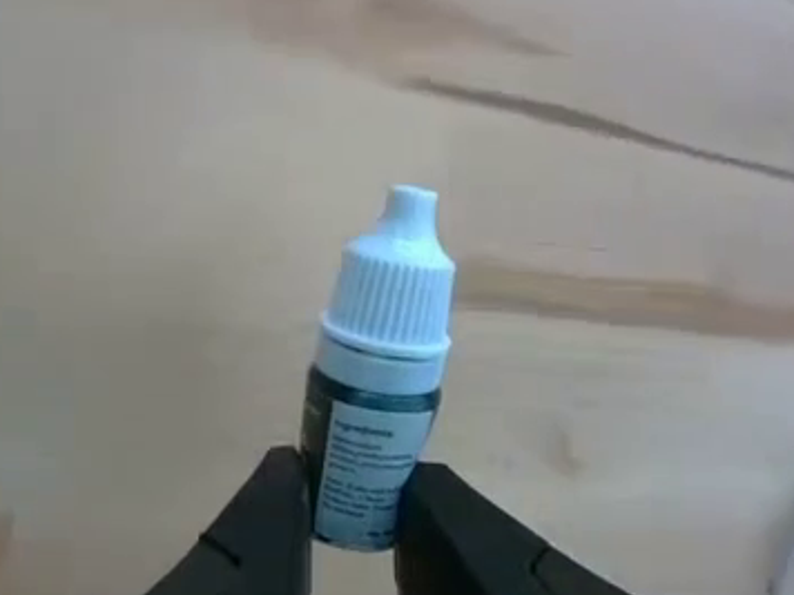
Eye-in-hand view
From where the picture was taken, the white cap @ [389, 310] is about 3in away.
